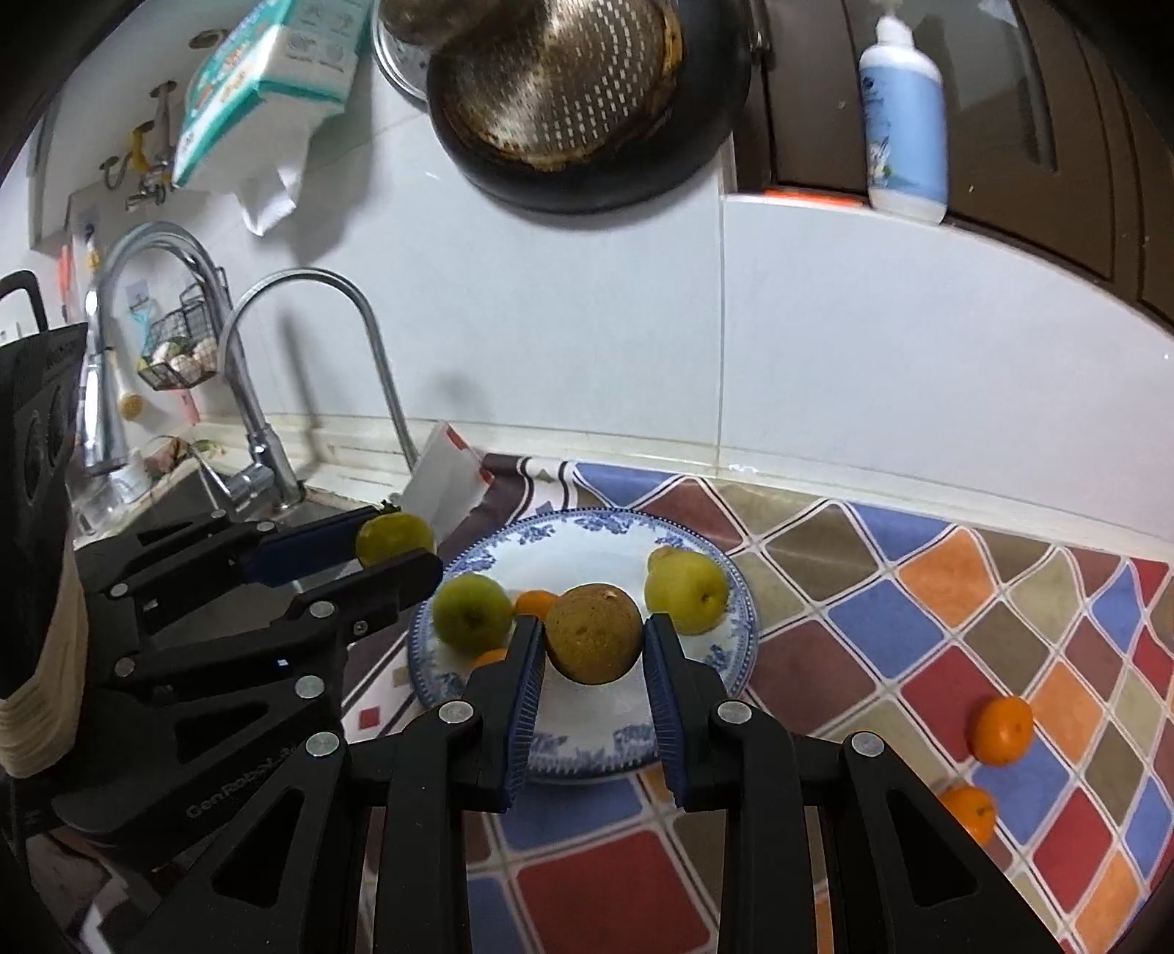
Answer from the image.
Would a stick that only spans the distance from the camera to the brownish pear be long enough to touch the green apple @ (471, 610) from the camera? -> No.
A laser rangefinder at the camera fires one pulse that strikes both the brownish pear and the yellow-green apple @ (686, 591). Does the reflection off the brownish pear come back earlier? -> Yes.
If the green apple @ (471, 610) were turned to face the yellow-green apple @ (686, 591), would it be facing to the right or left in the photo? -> Right.
